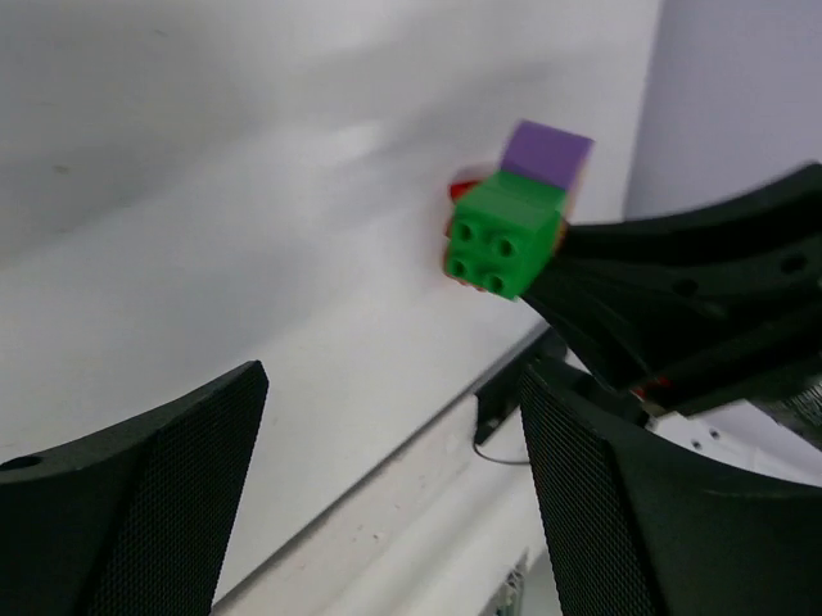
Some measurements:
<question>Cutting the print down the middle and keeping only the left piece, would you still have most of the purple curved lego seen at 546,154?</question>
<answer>No</answer>
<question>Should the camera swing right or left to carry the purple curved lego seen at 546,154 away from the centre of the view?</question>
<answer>Left</answer>
